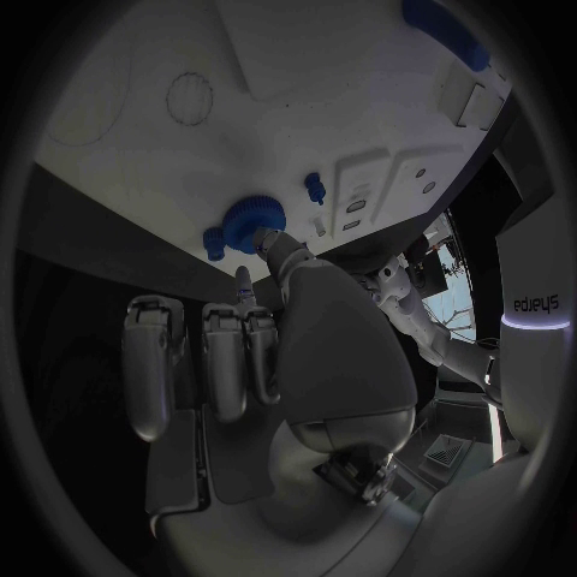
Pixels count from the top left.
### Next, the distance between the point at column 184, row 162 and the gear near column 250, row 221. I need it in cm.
Approx. 6.4cm.

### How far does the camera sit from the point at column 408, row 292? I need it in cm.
Approx. 33.6cm.

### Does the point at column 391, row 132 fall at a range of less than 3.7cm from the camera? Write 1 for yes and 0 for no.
0

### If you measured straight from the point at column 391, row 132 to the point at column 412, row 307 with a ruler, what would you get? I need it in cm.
Approx. 38.6cm.

